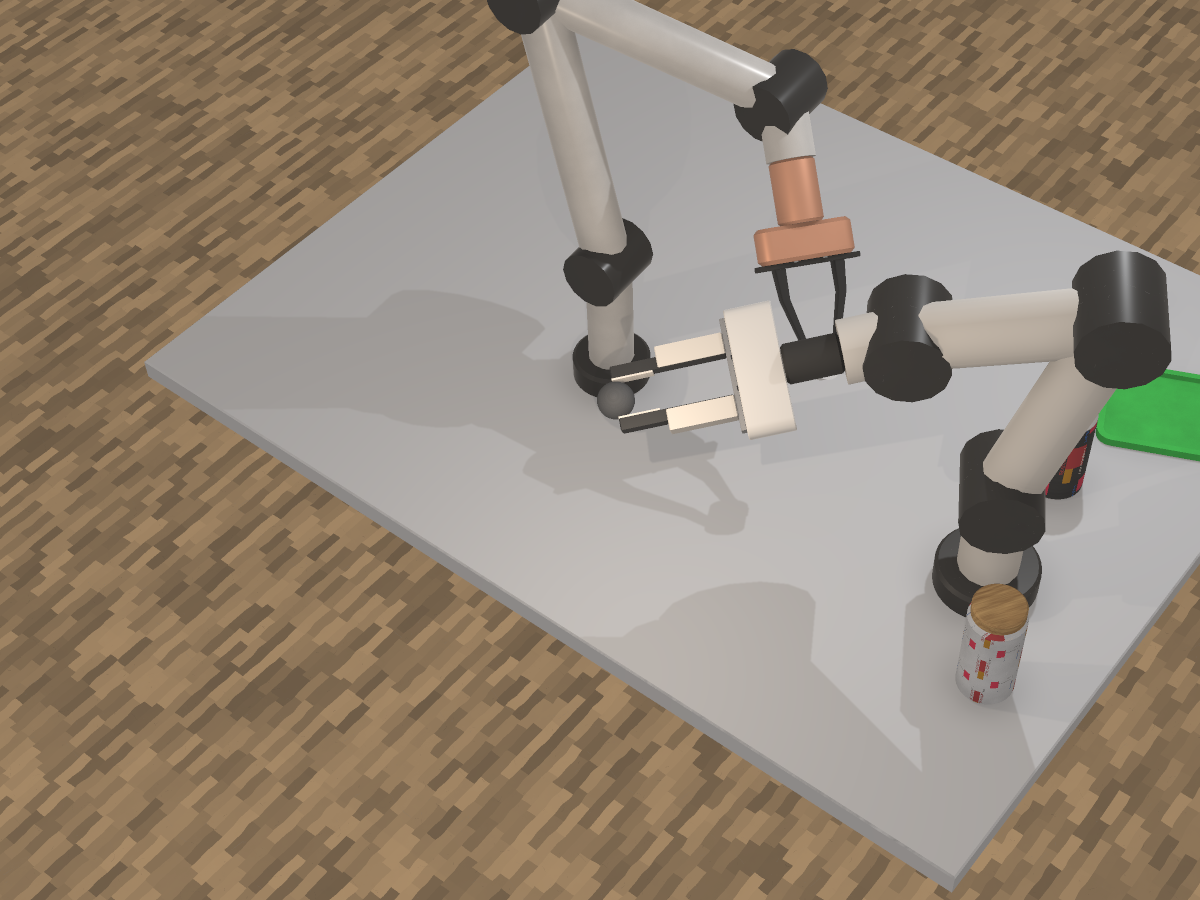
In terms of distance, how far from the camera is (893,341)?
6.386ft

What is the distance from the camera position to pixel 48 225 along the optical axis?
3.749m

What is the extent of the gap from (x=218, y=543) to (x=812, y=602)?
4.463 ft

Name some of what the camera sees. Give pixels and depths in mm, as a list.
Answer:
- ball (615, 400): 2018 mm

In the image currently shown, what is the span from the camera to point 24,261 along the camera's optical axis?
368.3 cm

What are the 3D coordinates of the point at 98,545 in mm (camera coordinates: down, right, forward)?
(157, -827, 3217)

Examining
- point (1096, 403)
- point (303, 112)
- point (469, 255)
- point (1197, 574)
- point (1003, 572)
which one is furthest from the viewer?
point (303, 112)

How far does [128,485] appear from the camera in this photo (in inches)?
130.01

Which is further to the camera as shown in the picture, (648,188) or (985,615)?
(648,188)

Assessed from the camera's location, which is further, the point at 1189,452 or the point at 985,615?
the point at 1189,452

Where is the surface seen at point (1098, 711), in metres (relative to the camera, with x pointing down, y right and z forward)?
(0.395, 0.752, 2.945)

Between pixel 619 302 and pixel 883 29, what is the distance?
202.2cm

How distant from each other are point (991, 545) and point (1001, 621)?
11.2 centimetres

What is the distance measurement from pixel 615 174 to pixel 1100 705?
1100mm

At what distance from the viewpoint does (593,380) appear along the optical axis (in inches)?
92.64

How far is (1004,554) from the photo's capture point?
2.083 meters

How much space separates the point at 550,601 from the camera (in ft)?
7.128

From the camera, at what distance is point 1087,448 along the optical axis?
7.187 ft
